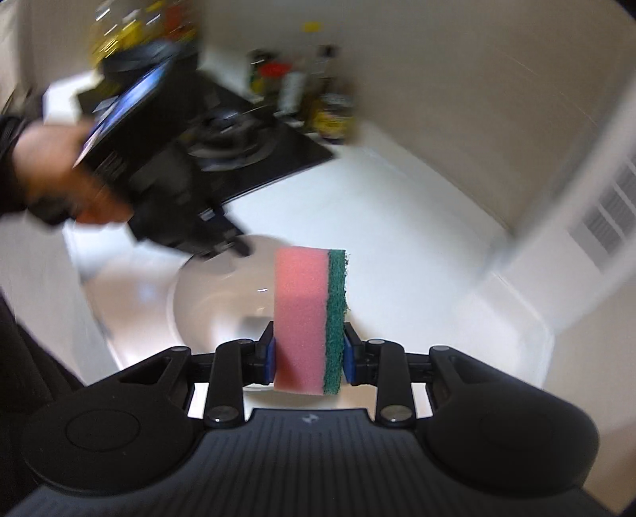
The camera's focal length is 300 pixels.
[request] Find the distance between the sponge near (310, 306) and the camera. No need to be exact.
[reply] 13 centimeters
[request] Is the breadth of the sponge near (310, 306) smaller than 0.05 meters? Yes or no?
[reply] yes
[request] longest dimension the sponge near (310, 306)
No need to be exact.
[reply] 6 centimeters
